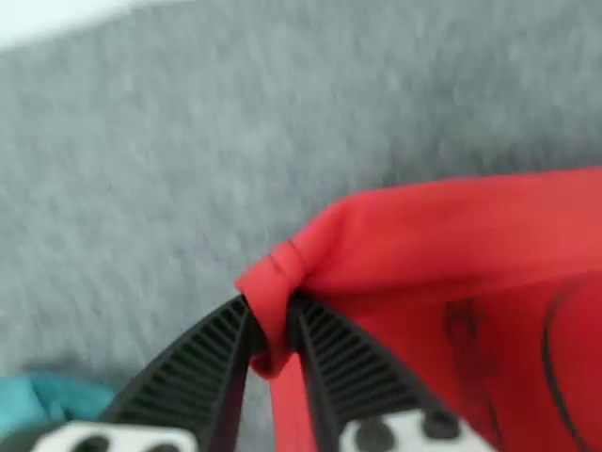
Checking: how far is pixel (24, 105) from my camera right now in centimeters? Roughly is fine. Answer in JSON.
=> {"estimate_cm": 26}
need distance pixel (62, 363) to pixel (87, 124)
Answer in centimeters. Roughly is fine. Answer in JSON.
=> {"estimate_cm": 13}
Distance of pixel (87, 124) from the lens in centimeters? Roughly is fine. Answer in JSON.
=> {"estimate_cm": 25}
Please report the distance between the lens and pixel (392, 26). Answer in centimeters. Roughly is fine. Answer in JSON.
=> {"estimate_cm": 23}
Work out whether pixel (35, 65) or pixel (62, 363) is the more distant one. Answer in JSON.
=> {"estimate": "pixel (35, 65)"}
